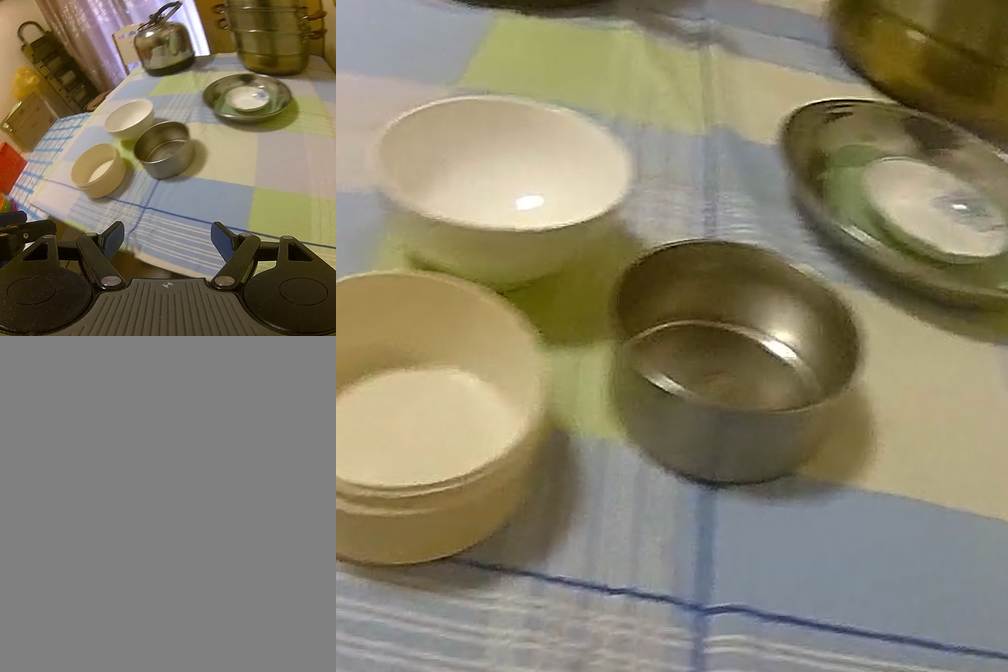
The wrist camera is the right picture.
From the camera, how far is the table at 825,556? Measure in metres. roughly 0.349 m
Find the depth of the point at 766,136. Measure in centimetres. roughly 60.3 cm
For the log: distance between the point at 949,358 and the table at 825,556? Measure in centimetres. roughly 16.5 cm
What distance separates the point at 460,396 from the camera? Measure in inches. roughly 14.5 in
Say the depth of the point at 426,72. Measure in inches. roughly 22.9 in
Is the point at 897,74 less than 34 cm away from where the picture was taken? no
